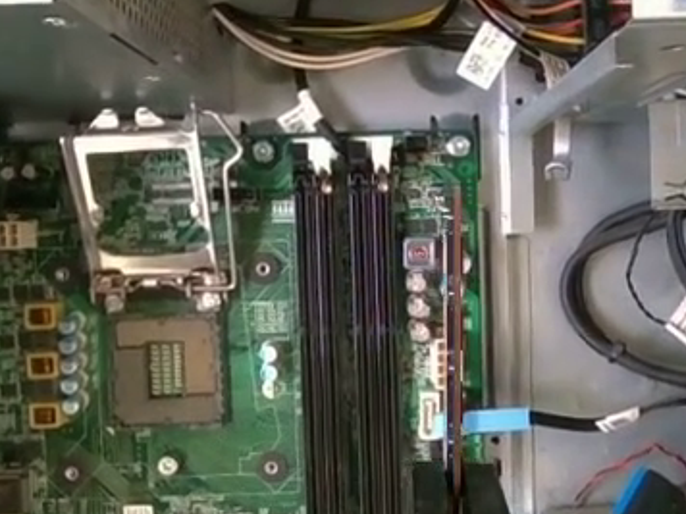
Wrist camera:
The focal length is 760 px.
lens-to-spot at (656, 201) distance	0.234 meters
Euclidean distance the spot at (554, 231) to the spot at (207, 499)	0.167 meters
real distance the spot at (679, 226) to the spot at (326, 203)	0.126 meters
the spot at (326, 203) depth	0.278 meters
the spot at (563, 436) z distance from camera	0.296 meters
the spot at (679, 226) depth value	0.260 meters
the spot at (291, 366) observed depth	0.287 meters
